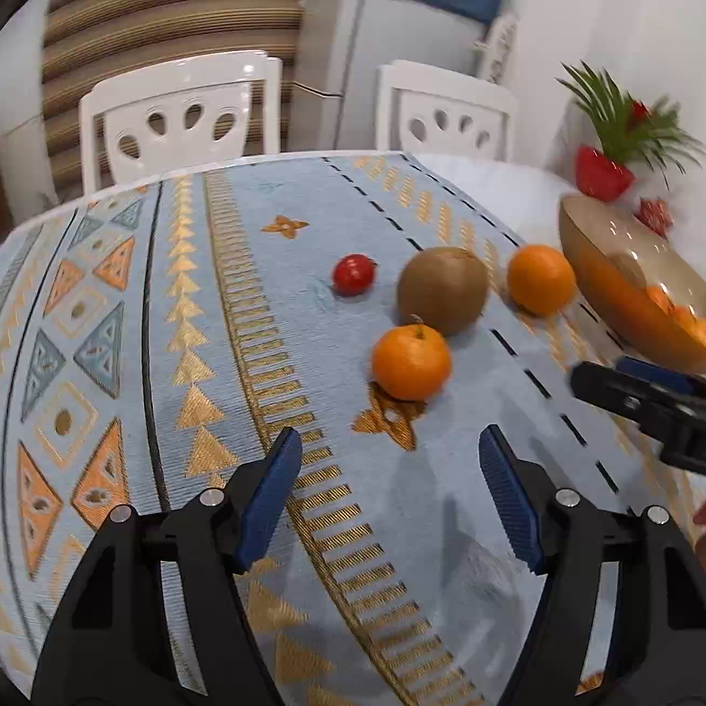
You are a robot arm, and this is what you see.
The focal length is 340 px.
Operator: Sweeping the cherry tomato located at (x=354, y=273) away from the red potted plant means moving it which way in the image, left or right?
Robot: left
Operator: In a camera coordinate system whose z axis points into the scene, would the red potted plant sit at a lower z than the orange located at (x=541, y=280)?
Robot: no
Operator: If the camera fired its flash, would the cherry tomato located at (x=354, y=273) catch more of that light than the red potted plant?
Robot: yes
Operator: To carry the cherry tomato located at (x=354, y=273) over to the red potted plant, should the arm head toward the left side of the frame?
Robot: no
